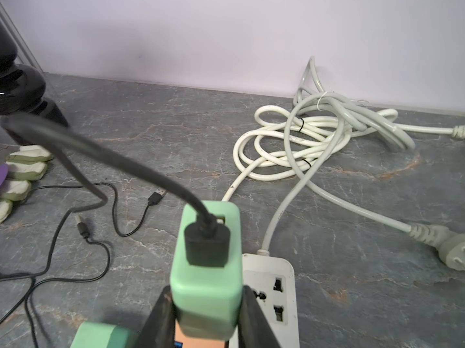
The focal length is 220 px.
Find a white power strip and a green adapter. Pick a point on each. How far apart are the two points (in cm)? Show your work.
White power strip: pixel (267, 272), depth ≈ 18.5 cm
Green adapter: pixel (206, 289), depth ≈ 7.2 cm
Difference in the image plane ≈ 6.7 cm
Depth difference = 18.5 - 7.2 = 11.3 cm
Straight-line distance = sqrt(difference in the image plane^2 + depth difference^2) = sqrt(6.7^2 + 11.3^2) = 13.1 cm
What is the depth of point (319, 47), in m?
0.360
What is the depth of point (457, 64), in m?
0.309
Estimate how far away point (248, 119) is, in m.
0.379
